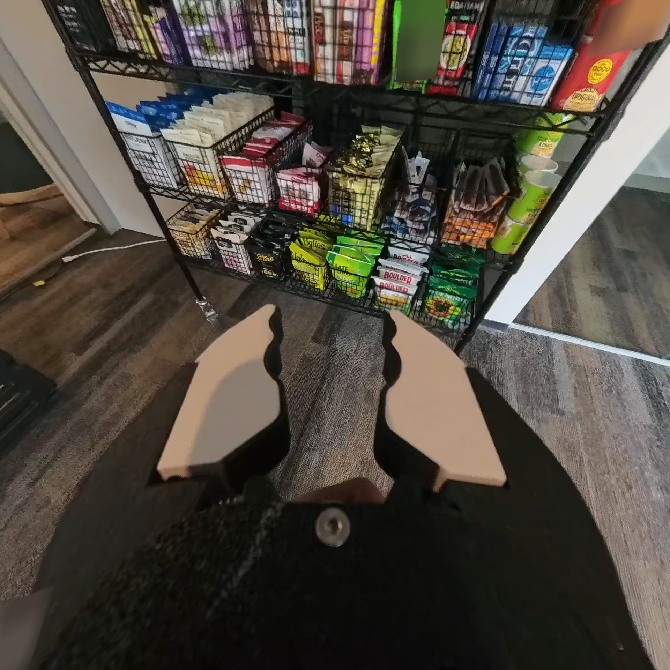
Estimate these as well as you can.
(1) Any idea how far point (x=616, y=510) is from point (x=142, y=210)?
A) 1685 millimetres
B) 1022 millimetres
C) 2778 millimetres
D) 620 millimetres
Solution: C
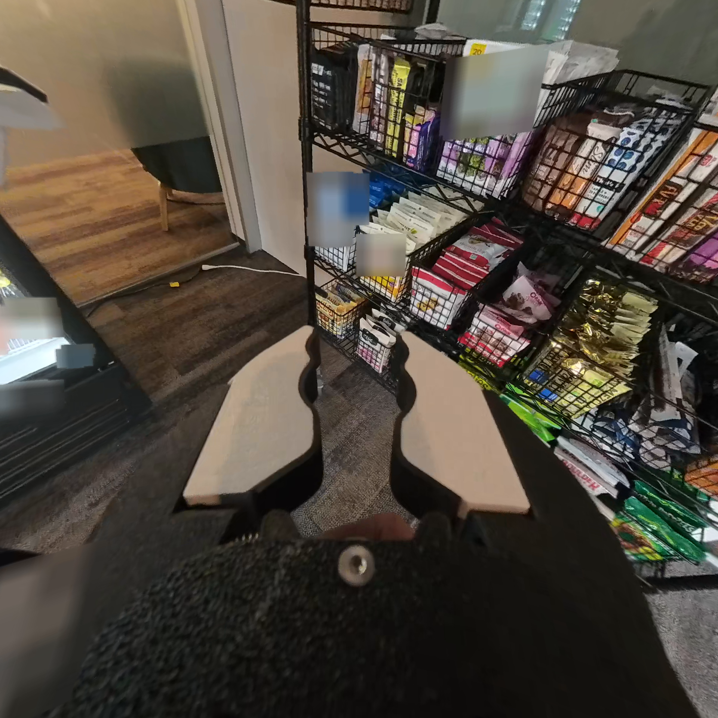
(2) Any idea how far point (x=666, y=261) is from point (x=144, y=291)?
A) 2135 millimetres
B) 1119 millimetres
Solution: A
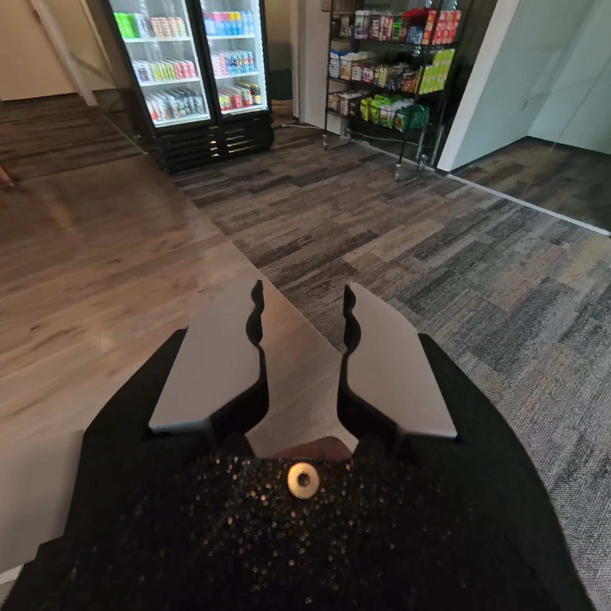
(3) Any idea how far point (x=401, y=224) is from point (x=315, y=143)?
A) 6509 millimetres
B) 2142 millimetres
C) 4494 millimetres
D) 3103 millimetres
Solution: B
